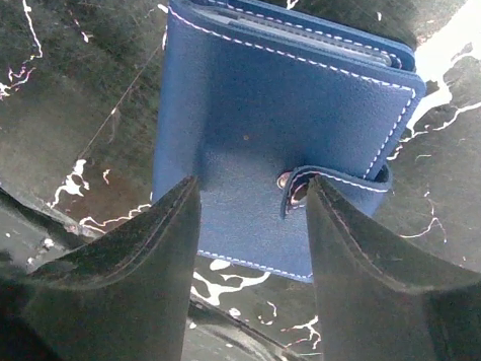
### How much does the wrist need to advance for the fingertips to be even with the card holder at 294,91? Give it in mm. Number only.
8

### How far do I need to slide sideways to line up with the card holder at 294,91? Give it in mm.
right by 19

